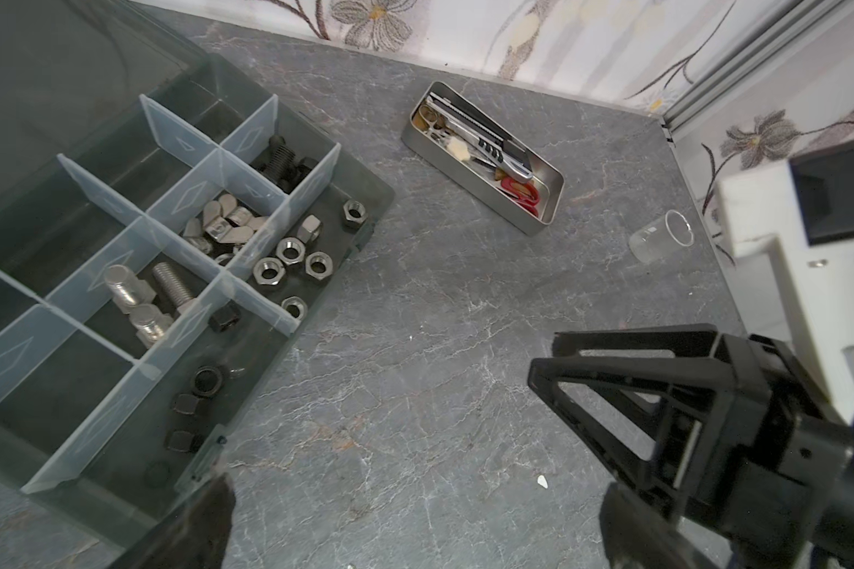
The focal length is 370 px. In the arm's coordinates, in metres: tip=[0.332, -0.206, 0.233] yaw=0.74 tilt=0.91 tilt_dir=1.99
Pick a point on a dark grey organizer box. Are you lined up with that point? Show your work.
Dark grey organizer box: at (371, 204)
Spot straight below the gripper: (303, 465)
Gap right in the picture: about 0.041 m
Gap up in the picture: about 0.220 m
Picture right, in the arm's axes = (cos(yaw), sin(yaw)) = (cos(0.74), sin(0.74)) = (0.738, 0.674)
Picture up, in the arm's axes = (-sin(yaw), cos(yaw)) = (-0.674, 0.738)
Move = gap right * picture right + gap up * picture up = 0.041 * (0.738, 0.674) + 0.220 * (-0.674, 0.738) = (-0.118, 0.190) m
New position = tip + move = (0.332, -0.206) + (-0.118, 0.190) = (0.214, -0.016) m
Distance to move = sqrt((-0.118)^2 + 0.190^2) = 0.224 m
Lined up (within 0.02 m)? 0.224 >= 0.02, so no
